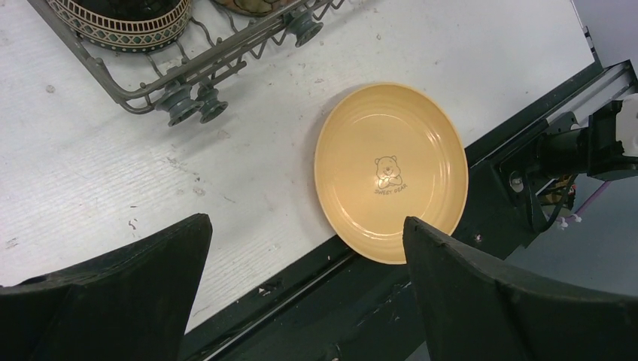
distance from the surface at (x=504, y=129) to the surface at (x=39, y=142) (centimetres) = 54
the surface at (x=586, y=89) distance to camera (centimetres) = 55
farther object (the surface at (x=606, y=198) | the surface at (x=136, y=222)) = surface at (x=606, y=198)
